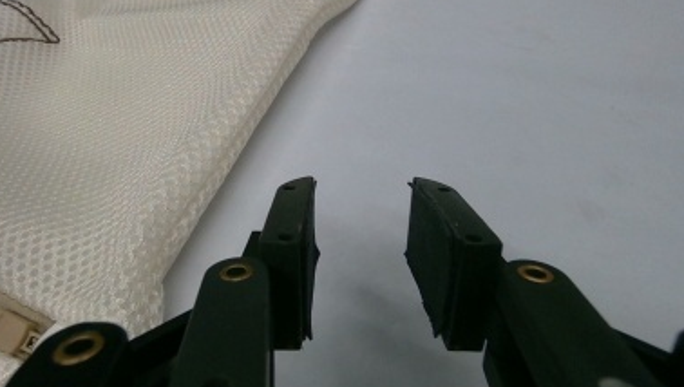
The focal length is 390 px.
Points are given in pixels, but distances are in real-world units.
the spot at pixel (x=583, y=172) distance from the spot at pixel (x=96, y=205):
19 centimeters
the spot at pixel (x=453, y=20) vs the spot at pixel (x=105, y=259) farther:
the spot at pixel (x=453, y=20)
which nearer the spot at pixel (x=583, y=172) vs the spot at pixel (x=178, y=38):
the spot at pixel (x=583, y=172)
